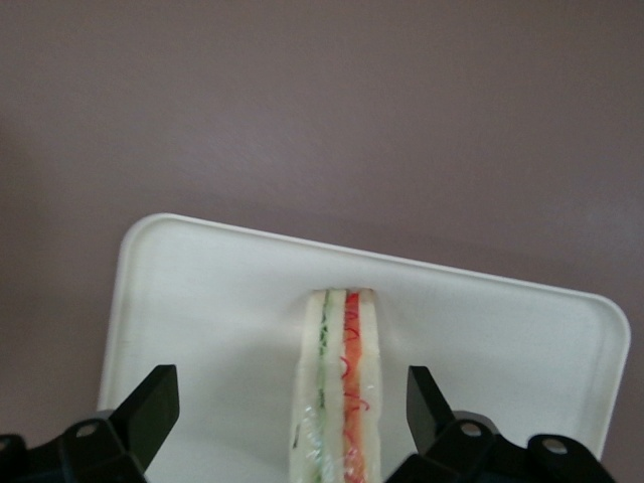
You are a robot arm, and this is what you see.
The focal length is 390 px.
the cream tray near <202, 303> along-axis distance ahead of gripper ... 13.3cm
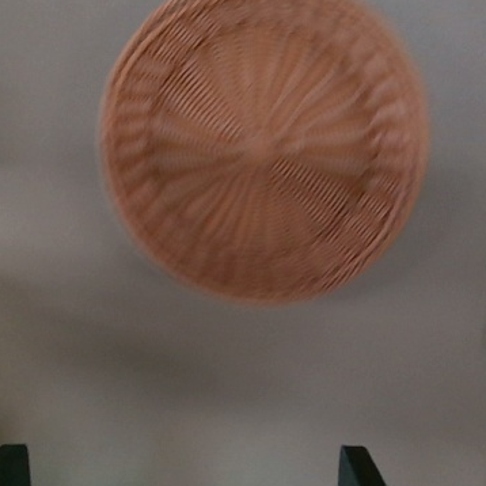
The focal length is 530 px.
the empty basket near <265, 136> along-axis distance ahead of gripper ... 37.8cm
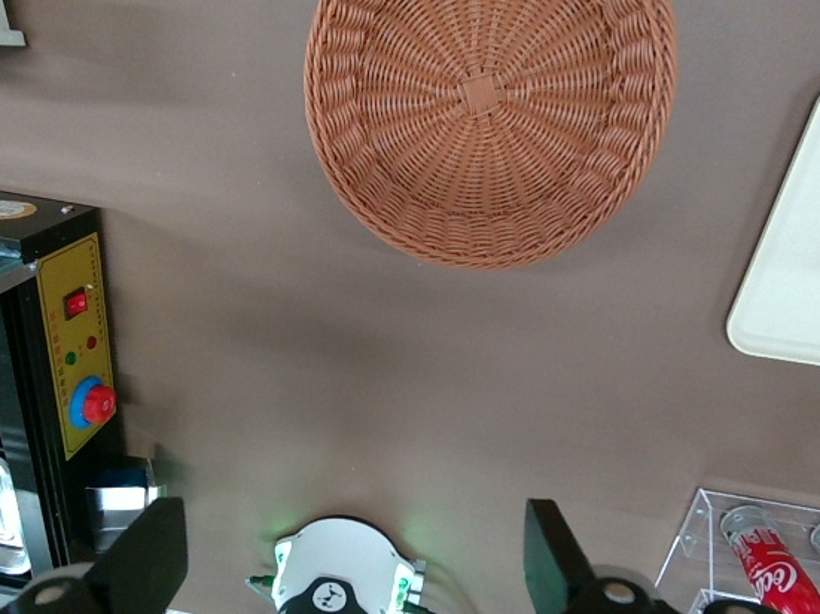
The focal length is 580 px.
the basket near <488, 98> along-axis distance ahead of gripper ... 38.0cm
